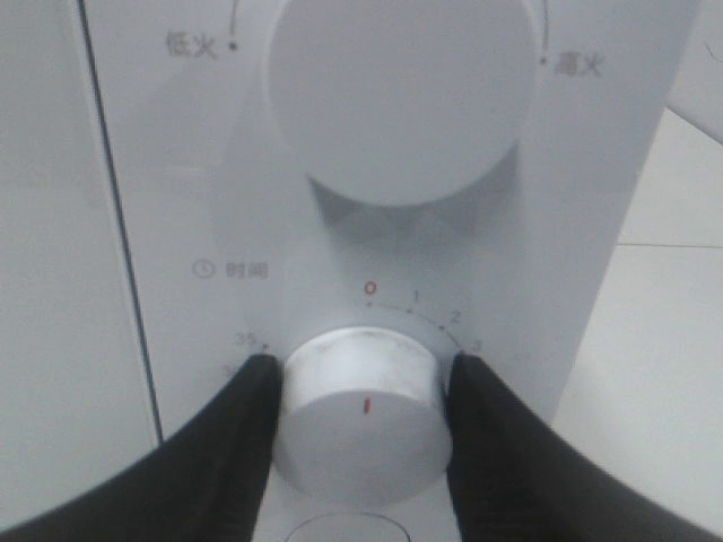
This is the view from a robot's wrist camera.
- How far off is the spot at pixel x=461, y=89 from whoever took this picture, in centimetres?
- 7.2cm
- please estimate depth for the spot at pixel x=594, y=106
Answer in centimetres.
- 9.0cm
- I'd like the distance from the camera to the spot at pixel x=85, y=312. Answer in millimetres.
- 108mm
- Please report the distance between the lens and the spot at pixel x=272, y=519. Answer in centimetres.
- 14.4cm
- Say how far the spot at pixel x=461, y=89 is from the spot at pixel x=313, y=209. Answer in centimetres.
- 3.6cm
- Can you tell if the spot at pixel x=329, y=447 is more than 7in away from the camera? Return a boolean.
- false
